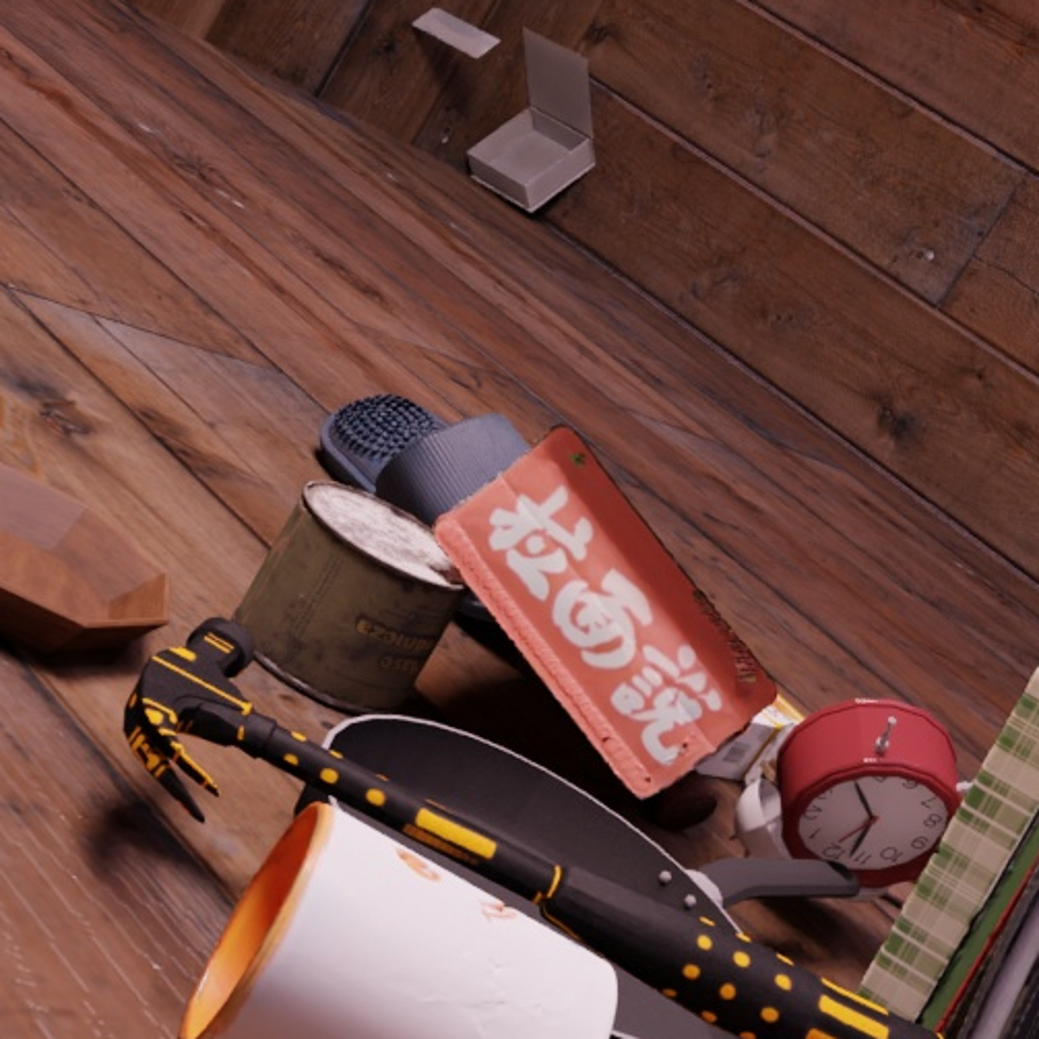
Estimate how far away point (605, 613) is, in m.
0.914
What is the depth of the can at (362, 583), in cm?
88.2
